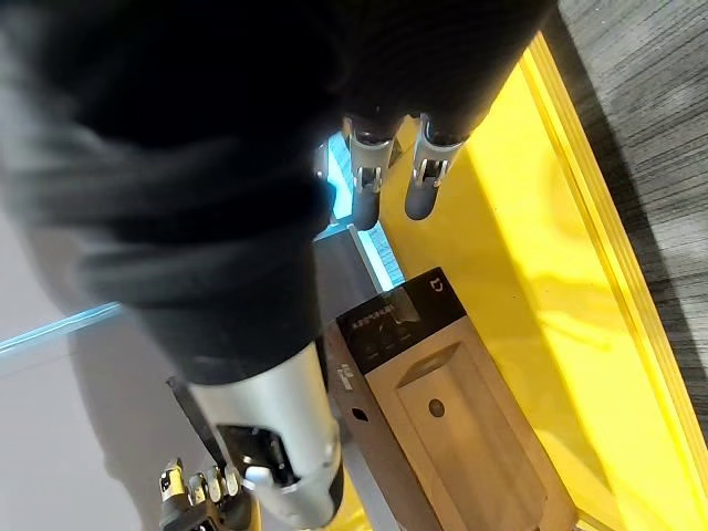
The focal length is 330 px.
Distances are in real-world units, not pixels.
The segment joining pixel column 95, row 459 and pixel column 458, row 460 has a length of 79.9 centimetres.
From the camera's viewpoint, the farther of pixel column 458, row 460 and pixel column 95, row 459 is pixel column 95, row 459.
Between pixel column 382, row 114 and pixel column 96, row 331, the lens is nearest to pixel column 382, row 114.
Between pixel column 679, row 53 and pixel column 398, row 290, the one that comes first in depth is pixel column 679, row 53.
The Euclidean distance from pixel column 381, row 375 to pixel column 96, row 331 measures 70.6 centimetres.
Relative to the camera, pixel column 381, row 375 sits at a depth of 60.1 centimetres.
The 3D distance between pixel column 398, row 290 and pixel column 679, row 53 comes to 50.4 centimetres.
